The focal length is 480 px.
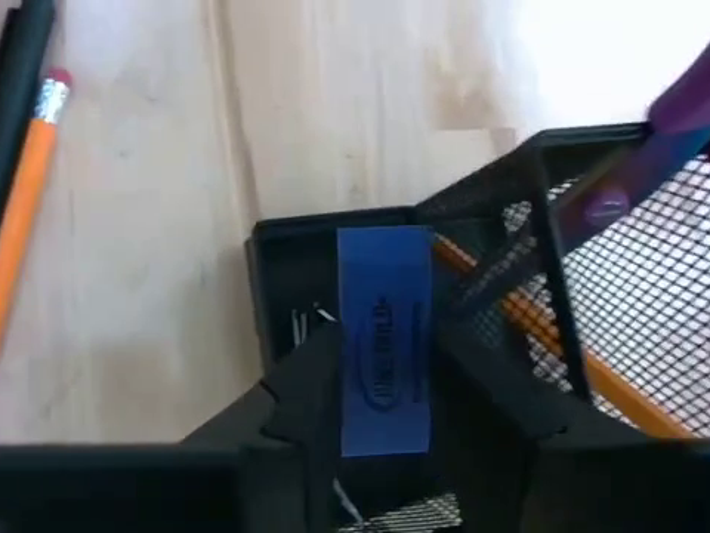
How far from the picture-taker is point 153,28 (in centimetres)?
17.4

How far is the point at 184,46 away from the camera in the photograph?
176 mm

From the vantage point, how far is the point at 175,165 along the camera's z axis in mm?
171

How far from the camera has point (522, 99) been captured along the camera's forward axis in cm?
21.5

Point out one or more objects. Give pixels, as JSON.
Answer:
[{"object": "orange pencil", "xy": [543, 332]}, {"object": "organizer", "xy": [573, 296]}]

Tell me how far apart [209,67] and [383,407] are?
14.4 centimetres

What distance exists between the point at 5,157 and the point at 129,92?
0.045 meters

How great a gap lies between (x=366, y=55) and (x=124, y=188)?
10.7cm

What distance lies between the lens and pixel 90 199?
0.531 feet

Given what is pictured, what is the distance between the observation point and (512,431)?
0.065m

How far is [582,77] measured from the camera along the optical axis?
226 millimetres

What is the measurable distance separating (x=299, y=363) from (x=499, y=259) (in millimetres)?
71

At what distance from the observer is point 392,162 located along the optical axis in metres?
0.194

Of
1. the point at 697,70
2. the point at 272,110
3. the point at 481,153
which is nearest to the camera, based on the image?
the point at 697,70

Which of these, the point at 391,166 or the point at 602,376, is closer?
the point at 602,376

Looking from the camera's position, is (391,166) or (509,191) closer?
(509,191)

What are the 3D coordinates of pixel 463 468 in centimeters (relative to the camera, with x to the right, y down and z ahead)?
(1.9, 3.5, 8.3)

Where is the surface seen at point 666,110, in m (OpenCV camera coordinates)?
(0.064, -0.032, 0.099)
